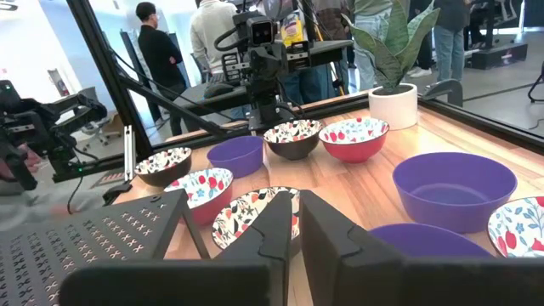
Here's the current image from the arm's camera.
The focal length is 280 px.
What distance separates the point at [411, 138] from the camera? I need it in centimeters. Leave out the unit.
51.9
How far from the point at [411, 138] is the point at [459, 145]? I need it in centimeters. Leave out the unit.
8.0
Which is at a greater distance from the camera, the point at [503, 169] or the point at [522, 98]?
point at [522, 98]
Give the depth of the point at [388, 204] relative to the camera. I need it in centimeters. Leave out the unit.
36.5
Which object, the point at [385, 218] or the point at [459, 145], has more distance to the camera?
point at [459, 145]
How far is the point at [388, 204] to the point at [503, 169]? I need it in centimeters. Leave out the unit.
13.0
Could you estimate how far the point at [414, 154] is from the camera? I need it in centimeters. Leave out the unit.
46.5
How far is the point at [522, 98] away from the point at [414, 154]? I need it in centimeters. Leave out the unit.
315.2
